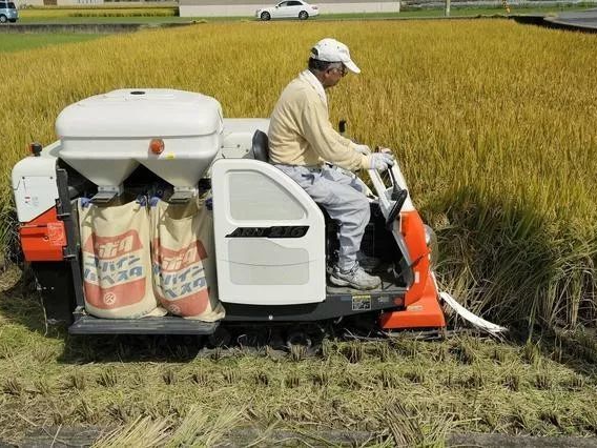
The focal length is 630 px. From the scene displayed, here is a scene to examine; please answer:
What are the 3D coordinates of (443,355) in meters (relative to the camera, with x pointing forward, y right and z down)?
(3.52, 0.81, 0.74)

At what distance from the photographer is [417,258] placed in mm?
3352

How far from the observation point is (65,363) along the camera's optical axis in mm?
3588

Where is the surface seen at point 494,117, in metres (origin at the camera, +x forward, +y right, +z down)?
(5.91, 1.85, -1.01)

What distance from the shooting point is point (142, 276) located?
3369 mm

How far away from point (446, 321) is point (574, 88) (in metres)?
5.25

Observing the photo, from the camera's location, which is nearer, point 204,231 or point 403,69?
point 204,231

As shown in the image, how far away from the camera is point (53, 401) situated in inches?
126

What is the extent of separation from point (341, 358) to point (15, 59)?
42.3 ft

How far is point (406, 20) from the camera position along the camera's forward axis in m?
28.1

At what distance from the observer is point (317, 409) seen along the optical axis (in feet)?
10.1

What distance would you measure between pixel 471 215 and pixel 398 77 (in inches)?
229

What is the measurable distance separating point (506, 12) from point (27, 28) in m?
28.2

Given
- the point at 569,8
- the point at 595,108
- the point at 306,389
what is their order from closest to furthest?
the point at 306,389 < the point at 595,108 < the point at 569,8

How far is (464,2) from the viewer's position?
56.9m

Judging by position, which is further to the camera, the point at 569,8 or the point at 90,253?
the point at 569,8

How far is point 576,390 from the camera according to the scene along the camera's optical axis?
320cm

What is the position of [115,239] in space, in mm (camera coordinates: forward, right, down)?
(3277, -960, 80)

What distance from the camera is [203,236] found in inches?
131

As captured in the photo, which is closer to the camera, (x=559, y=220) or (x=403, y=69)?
(x=559, y=220)

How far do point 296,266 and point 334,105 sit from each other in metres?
4.01

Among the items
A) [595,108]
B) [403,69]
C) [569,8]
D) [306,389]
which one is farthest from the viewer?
[569,8]

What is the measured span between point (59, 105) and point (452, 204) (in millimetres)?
5390
